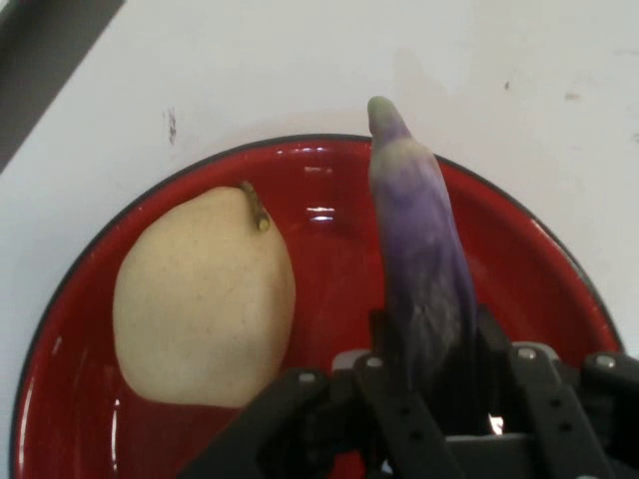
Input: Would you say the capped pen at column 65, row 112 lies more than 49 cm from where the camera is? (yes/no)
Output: no capped pen visible
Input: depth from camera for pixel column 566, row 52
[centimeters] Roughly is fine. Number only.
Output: 29
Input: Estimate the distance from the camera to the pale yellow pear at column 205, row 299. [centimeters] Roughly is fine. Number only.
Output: 22
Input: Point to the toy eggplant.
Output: column 425, row 265
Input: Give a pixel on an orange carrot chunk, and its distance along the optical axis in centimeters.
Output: no orange carrot chunk in view
